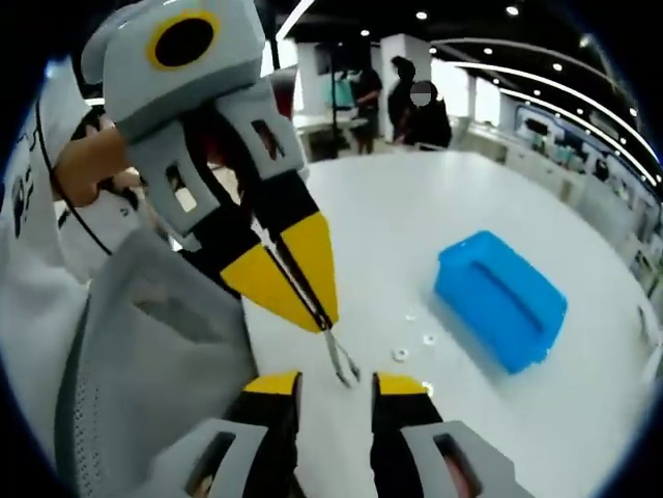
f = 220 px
How much distance separates the camera from pixel 469,171 in cm?

63.1 cm

What's the camera depth reading for the spot near 415,228 in cm?

36.5 cm

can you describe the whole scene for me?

a wide fisheye view looks over a white table where one yellow-tipped gripper reaches in from the upper left and another sits open at the bottom edge. a blue container and some small ring-like parts are on the table. behind it is a bright room with a dark ceiling, strip lights and a few people.

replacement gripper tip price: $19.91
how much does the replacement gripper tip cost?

$19.91

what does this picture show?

two yellow-tipped grippers are working over a white tabletop with a blue container and a few small ring-shaped pieces on it.

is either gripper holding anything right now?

the gripper at the upper left has a small, thin metal piece at its tips, while the one at the bottom edge is open and looks empty.

For my depth test, please say which of pixel 309,126 and pixel 317,272 is the farther object.

Pixel 309,126

